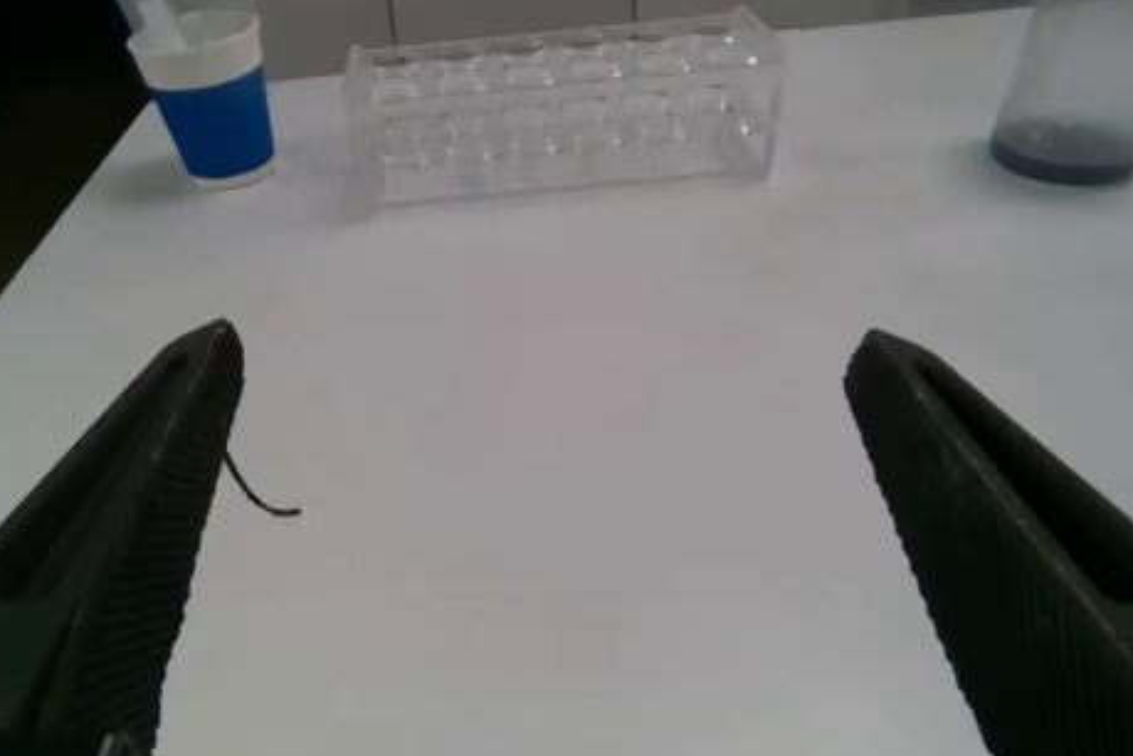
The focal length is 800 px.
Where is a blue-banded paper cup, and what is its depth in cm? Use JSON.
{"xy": [206, 75], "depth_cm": 45.9}
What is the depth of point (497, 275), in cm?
40.7
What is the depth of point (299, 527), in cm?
29.3
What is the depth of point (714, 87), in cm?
43.7
